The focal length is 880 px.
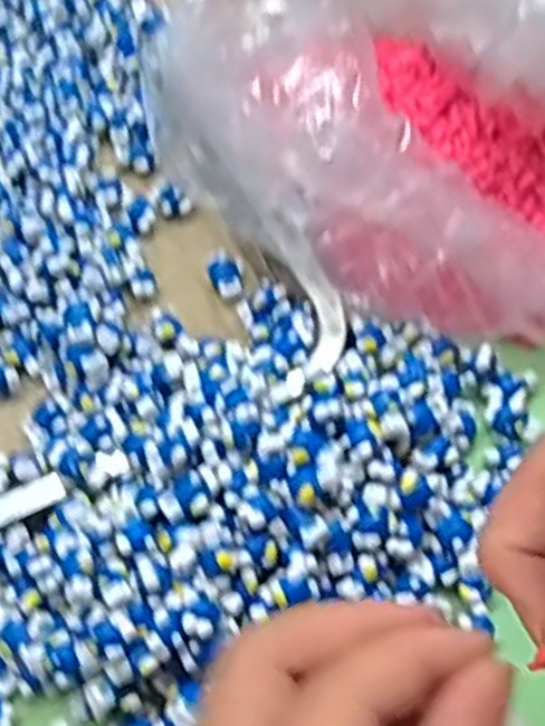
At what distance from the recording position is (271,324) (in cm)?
37.4

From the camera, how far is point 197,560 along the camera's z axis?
296mm

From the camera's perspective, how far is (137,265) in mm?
394

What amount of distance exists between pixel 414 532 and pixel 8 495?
153 millimetres

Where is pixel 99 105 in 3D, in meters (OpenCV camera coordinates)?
(-0.083, -0.121, 0.437)

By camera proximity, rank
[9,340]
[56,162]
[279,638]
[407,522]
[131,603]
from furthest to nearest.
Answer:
1. [56,162]
2. [9,340]
3. [407,522]
4. [131,603]
5. [279,638]

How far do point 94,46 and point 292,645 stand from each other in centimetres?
35.0

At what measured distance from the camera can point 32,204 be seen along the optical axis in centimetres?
39.2

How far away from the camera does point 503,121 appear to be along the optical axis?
41.6 cm

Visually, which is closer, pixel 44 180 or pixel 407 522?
pixel 407 522

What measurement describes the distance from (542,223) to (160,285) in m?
0.165

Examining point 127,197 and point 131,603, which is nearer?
point 131,603

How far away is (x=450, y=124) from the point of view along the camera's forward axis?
1.382ft

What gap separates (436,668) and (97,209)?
0.930 ft

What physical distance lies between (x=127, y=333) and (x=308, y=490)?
110mm

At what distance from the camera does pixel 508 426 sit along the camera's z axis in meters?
0.357

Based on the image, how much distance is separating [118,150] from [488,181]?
17.0 centimetres

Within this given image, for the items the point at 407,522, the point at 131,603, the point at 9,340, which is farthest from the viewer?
the point at 9,340

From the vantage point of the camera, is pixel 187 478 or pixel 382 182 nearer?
pixel 187 478

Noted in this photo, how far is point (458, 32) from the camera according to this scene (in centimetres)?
42.4

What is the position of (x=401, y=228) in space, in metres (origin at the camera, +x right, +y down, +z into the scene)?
(0.048, -0.049, 0.347)

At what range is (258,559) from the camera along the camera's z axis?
0.299 meters

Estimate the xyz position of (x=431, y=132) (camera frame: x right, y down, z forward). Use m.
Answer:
(0.069, -0.099, 0.412)
